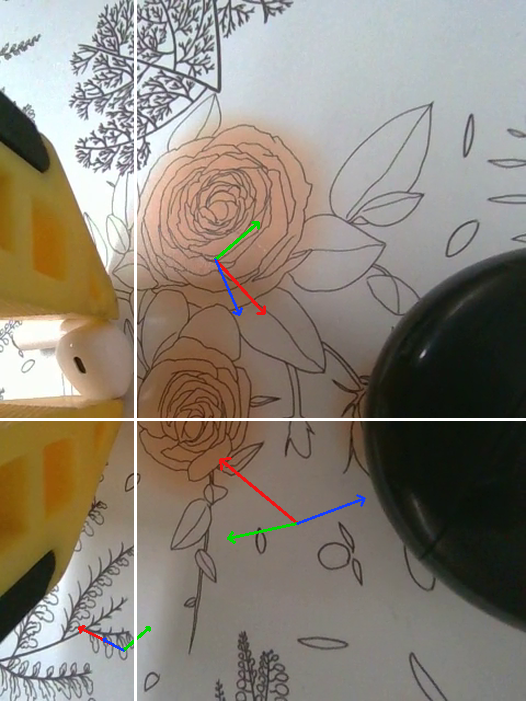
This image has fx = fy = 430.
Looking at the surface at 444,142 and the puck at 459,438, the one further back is the surface at 444,142.
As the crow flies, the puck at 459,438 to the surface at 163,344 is 0.061 metres.
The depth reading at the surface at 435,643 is 0.067 metres.
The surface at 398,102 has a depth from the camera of 0.080 metres.
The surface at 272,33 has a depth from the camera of 0.092 metres.
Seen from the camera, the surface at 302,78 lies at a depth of 0.088 metres.
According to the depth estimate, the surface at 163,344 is 0.091 metres from the camera.
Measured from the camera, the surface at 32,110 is 0.115 metres away.
